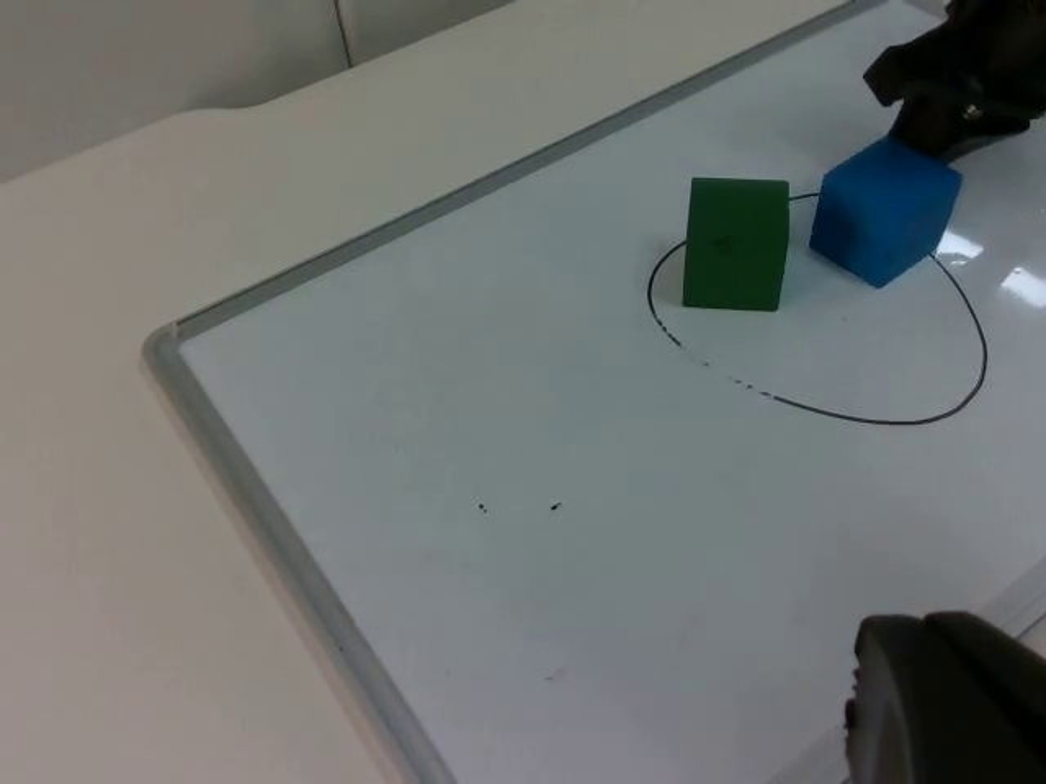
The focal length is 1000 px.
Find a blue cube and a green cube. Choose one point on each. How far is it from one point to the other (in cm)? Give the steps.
Blue cube: pixel (888, 200), depth ~ 50.5 cm
Green cube: pixel (739, 216), depth ~ 50.4 cm
Difference across the image ~ 7.5 cm
Depth difference = 50.5 - 50.4 = 0.1 cm
Total distance = sqrt(difference across the image**2 + depth difference**2) = sqrt(7.5**2 + 0.1**2) = 7.5 cm
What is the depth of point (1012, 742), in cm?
8.8
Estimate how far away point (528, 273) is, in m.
0.567
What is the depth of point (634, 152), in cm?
63.4
